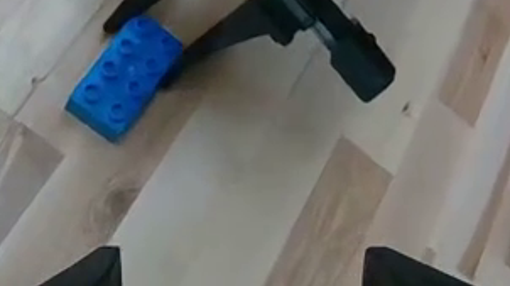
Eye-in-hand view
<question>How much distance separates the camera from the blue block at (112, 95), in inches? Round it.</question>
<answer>11 inches</answer>
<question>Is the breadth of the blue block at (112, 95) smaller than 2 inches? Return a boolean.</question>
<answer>True</answer>
